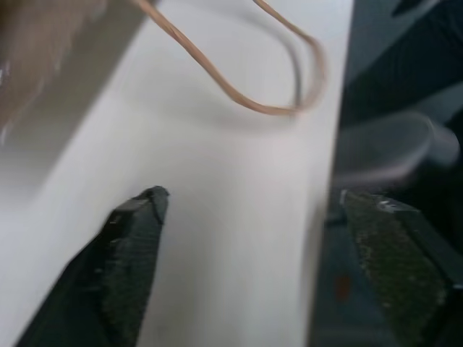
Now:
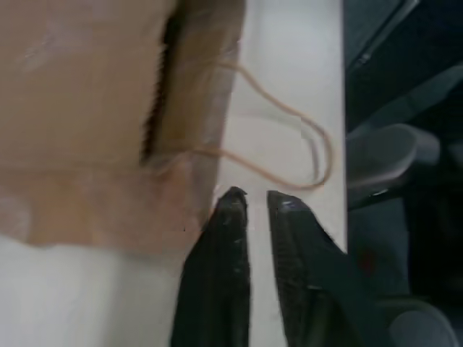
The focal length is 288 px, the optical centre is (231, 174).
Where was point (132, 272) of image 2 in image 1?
out of view
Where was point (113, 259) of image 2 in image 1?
out of view
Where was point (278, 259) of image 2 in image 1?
on the gripper
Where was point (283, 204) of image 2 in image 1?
on the gripper
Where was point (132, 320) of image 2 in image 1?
out of view
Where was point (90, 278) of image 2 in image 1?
out of view
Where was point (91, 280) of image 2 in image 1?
out of view
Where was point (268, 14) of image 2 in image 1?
out of view
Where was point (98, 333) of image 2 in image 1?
out of view
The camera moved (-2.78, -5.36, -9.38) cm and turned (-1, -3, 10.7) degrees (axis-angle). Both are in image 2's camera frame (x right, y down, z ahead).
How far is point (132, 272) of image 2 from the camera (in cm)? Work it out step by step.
In image 1: out of view, so can't triangulate
Depth by eye ≈ 17.0 cm
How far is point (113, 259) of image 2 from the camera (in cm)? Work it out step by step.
In image 1: out of view, so can't triangulate
Depth by eye ≈ 17.1 cm
